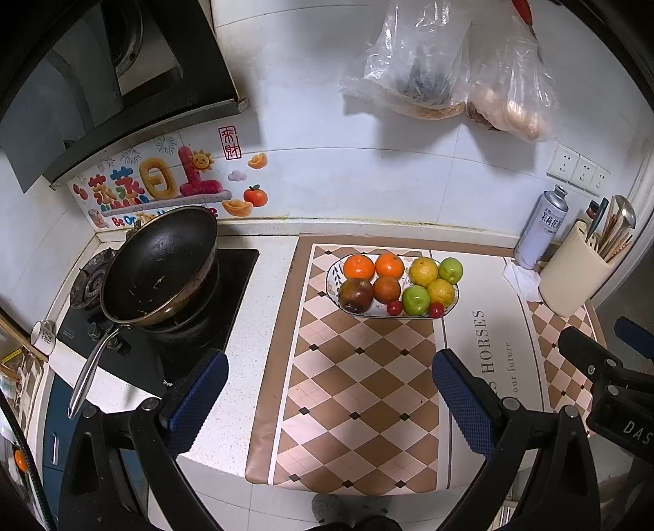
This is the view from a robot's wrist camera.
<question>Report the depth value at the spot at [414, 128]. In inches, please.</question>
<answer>~15.8 inches</answer>
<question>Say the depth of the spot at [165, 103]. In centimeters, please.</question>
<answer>~29.3 centimeters</answer>
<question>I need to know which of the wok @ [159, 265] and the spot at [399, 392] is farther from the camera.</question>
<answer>the wok @ [159, 265]</answer>
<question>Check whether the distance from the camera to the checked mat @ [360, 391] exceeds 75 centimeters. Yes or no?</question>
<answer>no</answer>
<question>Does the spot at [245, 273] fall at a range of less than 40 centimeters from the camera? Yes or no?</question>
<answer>no</answer>
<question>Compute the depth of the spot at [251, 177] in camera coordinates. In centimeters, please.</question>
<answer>~52.9 centimeters</answer>
